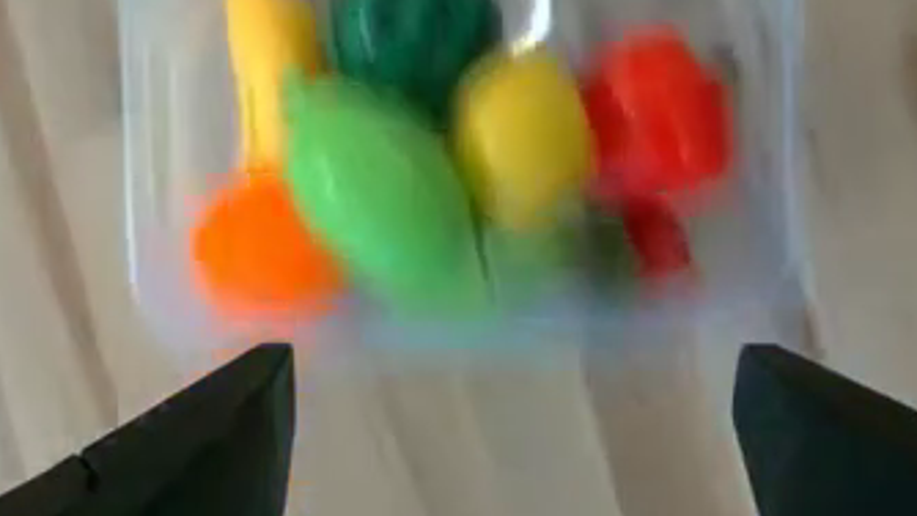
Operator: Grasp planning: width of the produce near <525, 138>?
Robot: 0.040 m, roughly.
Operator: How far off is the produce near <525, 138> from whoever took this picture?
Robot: Estimated at 0.269 m.
